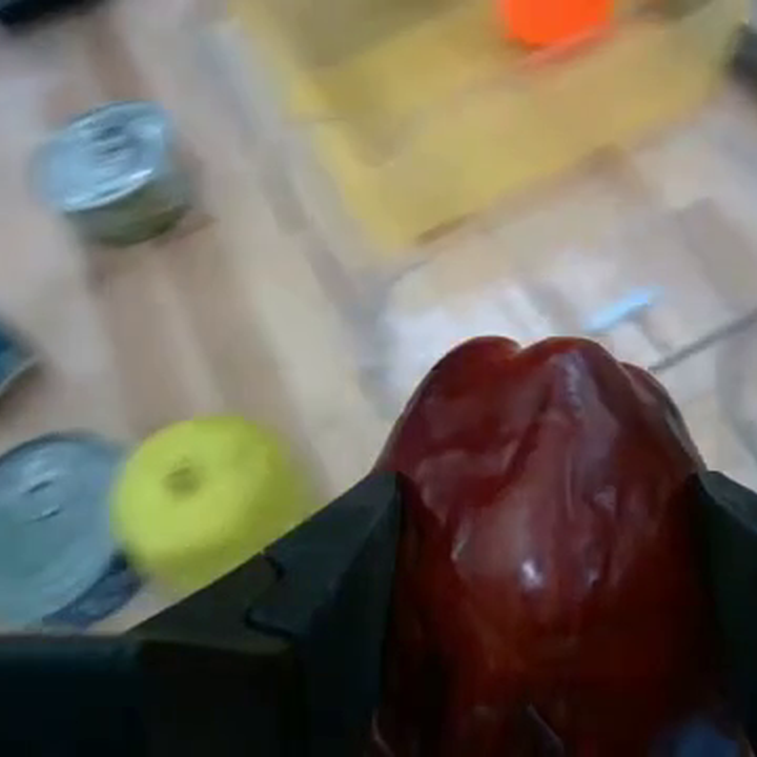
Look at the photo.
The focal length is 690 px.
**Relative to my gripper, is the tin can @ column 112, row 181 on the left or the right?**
left

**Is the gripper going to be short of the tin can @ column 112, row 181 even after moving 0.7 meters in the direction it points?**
no

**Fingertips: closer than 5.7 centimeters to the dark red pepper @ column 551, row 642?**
yes

